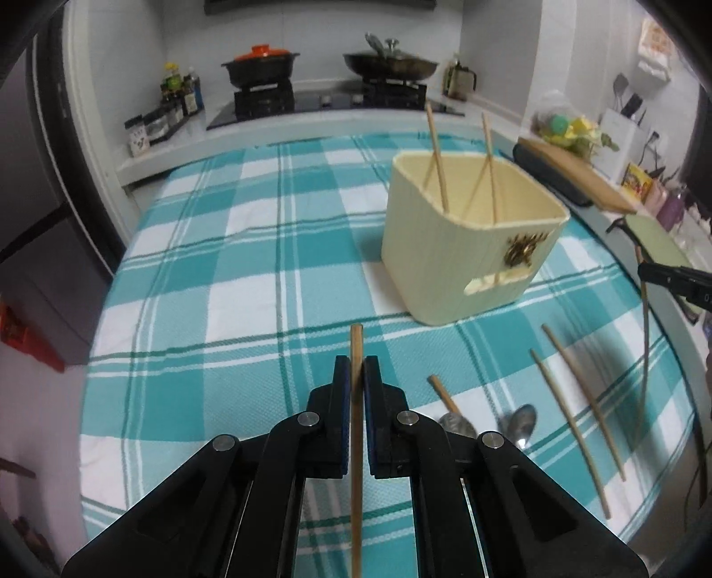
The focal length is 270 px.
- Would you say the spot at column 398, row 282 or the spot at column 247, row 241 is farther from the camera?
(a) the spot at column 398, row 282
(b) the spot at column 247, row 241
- (b)
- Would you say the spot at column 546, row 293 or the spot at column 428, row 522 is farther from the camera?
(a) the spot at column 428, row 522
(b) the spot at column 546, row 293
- (b)
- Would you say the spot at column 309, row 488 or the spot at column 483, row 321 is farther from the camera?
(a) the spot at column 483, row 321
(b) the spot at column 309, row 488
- (a)
